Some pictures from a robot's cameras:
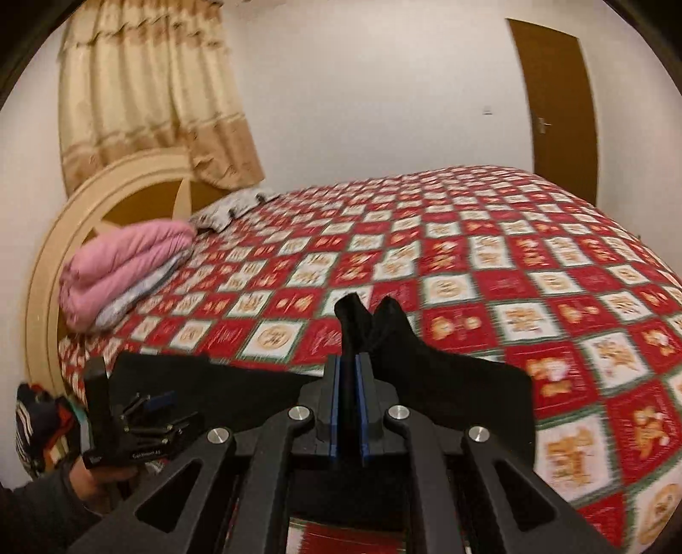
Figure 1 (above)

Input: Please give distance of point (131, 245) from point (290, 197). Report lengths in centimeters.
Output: 97.3 cm.
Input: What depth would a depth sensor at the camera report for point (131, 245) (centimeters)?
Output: 62.5 cm.
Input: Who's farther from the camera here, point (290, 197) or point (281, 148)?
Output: Point (281, 148).
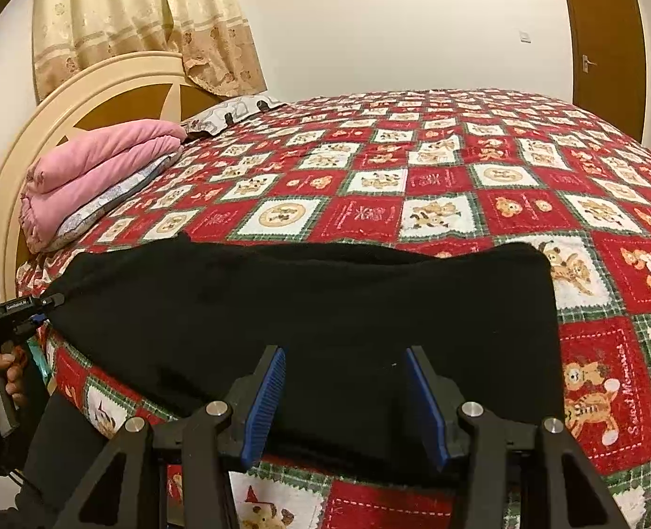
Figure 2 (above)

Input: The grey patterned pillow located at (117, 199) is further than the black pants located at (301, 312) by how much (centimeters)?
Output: 42.4 cm.
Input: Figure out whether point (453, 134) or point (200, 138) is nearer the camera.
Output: Point (453, 134).
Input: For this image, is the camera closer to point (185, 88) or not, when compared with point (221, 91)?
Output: Yes.
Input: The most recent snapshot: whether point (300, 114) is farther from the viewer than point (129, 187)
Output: Yes.
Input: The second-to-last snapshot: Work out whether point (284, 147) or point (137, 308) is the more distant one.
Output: Point (284, 147).
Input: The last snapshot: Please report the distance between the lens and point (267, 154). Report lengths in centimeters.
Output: 57.0 cm.
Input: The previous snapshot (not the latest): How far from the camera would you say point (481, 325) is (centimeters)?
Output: 29.8 cm.
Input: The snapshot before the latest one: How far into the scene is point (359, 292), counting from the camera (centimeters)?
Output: 45.7 cm.
